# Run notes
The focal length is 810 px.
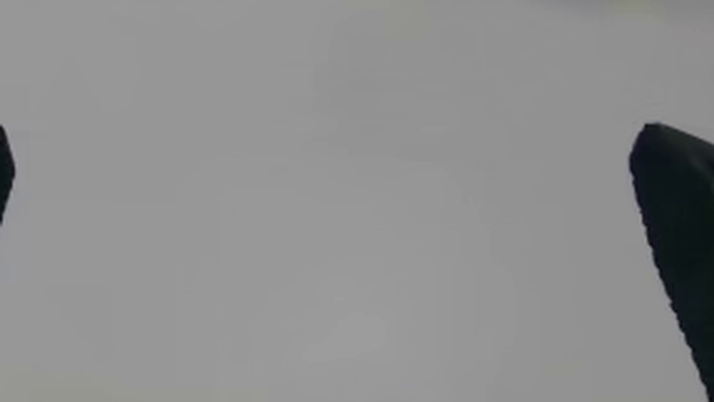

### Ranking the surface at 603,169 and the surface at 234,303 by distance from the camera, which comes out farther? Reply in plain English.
I'd go with the surface at 603,169.

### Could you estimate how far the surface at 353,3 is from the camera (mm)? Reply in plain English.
Looks like 427 mm.

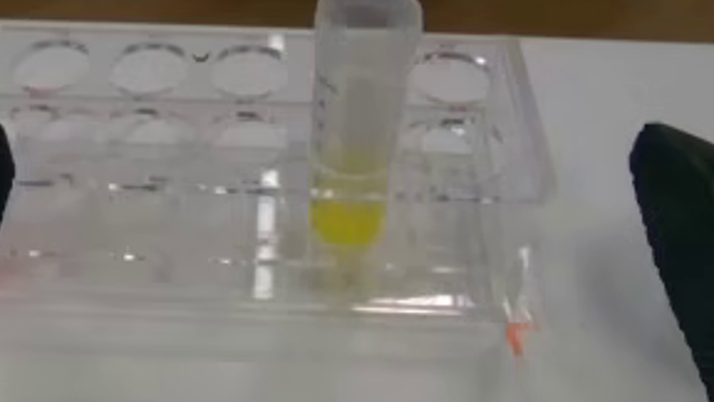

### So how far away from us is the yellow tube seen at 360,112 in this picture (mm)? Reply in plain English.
It's 239 mm away.

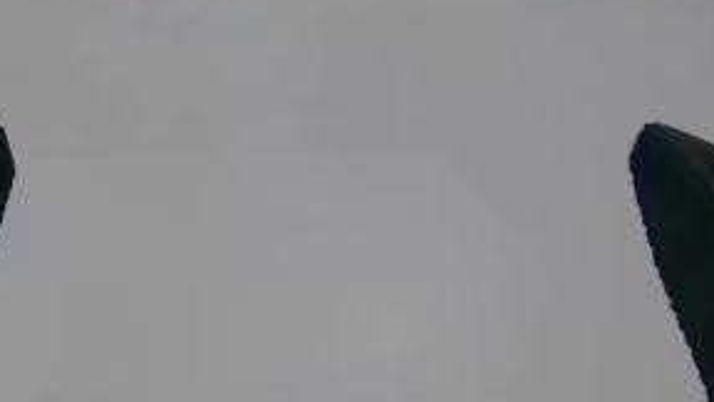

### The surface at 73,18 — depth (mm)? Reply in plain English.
Around 386 mm.

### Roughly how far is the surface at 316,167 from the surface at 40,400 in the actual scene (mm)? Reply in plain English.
They're about 142 mm apart.

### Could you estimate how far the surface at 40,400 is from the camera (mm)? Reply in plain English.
Close to 243 mm.

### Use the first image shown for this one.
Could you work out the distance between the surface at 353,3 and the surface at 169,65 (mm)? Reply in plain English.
I'd say 112 mm.

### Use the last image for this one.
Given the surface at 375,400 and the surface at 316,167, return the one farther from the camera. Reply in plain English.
My answer is the surface at 316,167.

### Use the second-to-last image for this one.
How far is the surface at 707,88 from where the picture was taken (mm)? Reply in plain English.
413 mm from the camera.

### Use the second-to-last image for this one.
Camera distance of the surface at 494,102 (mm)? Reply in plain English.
About 289 mm.

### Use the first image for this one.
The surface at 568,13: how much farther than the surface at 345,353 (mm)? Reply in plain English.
by 179 mm

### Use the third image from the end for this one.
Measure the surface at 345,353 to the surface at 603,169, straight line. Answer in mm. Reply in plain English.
Roughly 156 mm in a straight line.

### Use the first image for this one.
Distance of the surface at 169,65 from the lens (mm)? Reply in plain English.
Its depth is about 367 mm.

